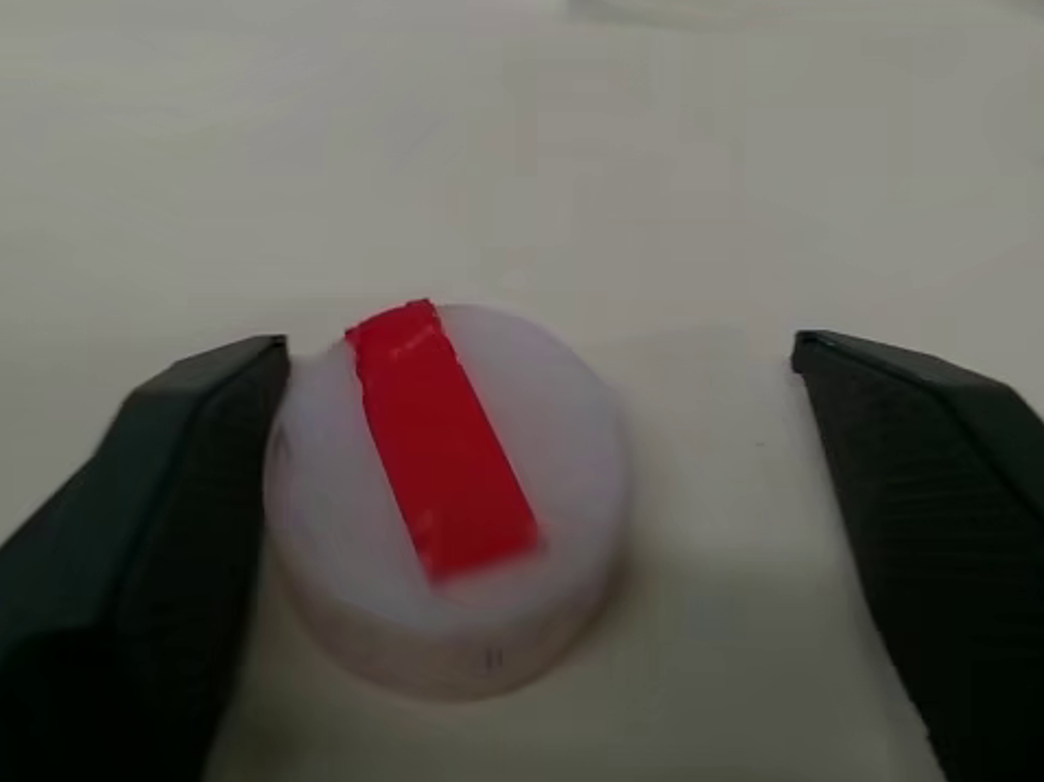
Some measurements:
| the cap seen at column 444, row 490 width | 3.7 centimetres. |
